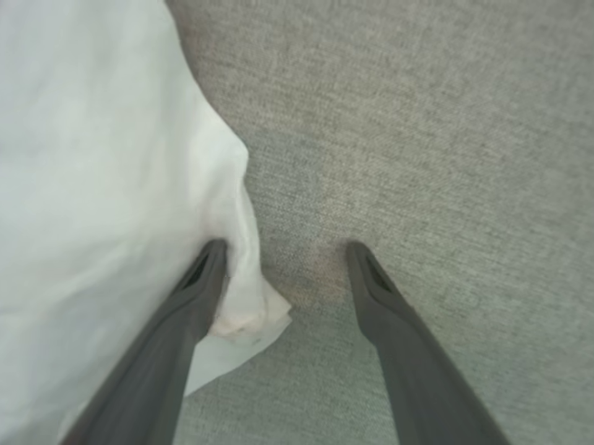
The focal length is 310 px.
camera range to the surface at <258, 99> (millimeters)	88
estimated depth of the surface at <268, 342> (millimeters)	100
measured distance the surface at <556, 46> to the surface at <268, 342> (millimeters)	119
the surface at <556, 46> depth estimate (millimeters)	83
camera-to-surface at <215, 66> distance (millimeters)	87
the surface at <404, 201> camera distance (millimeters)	92
